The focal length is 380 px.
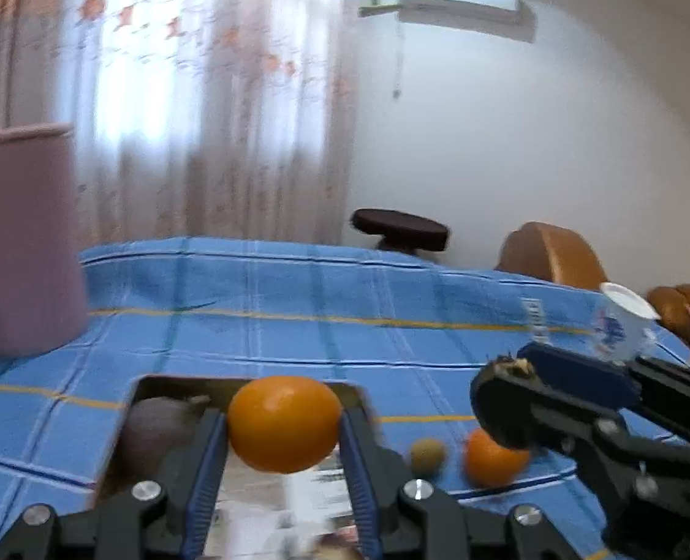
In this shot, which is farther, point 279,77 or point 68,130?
point 279,77

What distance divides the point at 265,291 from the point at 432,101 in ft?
7.949

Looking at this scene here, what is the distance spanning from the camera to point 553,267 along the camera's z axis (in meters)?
1.301

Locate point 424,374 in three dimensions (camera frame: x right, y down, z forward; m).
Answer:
(0.077, 0.088, 0.344)

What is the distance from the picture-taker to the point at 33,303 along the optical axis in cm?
25.2

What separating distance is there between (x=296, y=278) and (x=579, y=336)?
1.428 ft

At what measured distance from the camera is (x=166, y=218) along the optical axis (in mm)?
1195

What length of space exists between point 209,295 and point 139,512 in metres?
0.355

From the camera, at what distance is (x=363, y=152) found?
2.572m

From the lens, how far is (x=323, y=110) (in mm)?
2069

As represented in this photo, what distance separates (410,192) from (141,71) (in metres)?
1.963

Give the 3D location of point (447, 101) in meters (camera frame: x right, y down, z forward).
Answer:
(0.744, -1.239, 2.326)

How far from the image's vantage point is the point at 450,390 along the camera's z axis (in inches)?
12.87

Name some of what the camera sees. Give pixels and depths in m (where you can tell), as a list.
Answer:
- white mug [622,323]
- blue checked tablecloth [294,298]: 0.419 m
- open box [355,396]: 0.233 m
- small brownish fruit [429,453]: 0.224 m
- pink jug [12,243]: 0.226 m

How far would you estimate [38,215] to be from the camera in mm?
243

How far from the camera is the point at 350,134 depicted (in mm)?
2453

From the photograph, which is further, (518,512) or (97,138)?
(97,138)

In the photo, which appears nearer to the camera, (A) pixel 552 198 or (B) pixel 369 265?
(B) pixel 369 265
